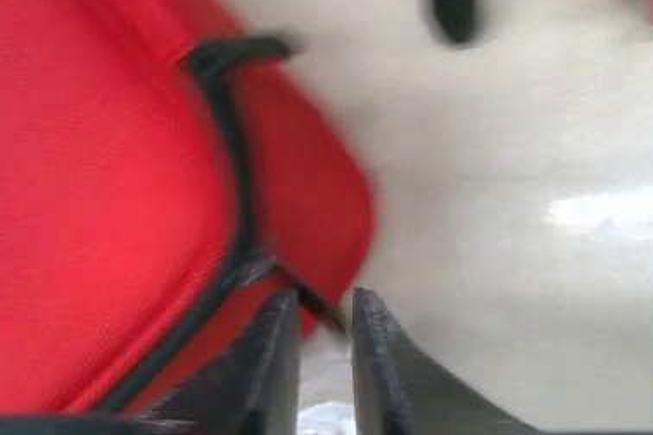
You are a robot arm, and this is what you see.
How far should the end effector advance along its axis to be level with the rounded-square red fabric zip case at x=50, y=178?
That'd be 0.040 metres.
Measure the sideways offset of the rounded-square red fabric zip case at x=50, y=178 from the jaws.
Just about 0.072 metres to the left.
